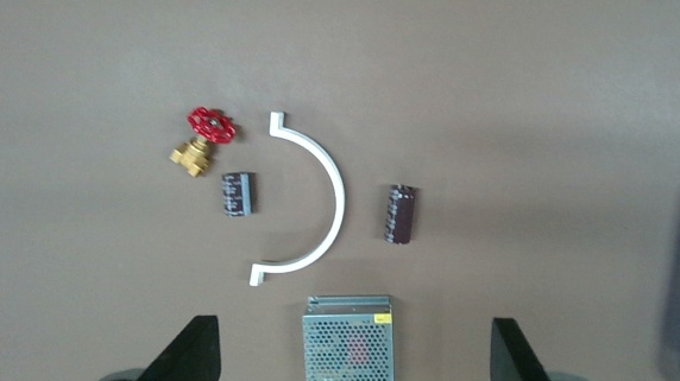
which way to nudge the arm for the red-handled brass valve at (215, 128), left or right Left
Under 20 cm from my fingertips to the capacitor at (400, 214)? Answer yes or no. No
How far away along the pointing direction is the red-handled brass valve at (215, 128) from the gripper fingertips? 327 mm
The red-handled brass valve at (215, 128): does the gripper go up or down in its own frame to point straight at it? Up
